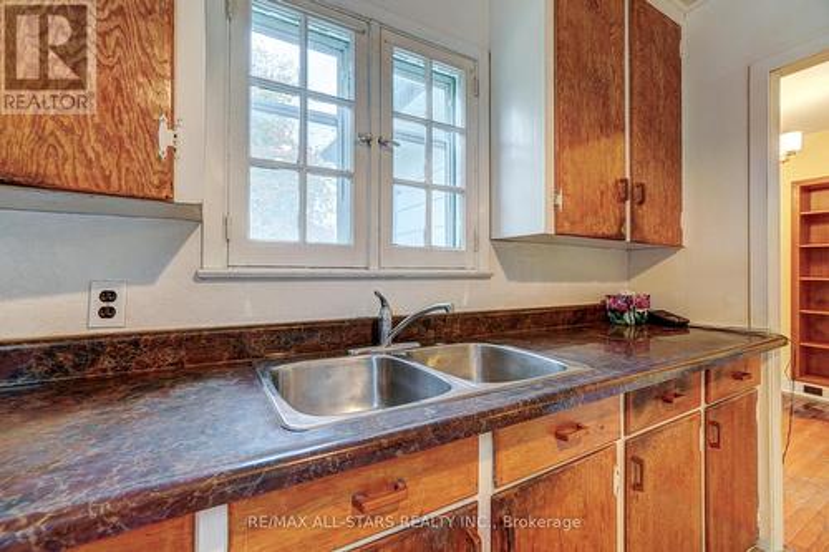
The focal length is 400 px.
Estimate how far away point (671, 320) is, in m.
1.838
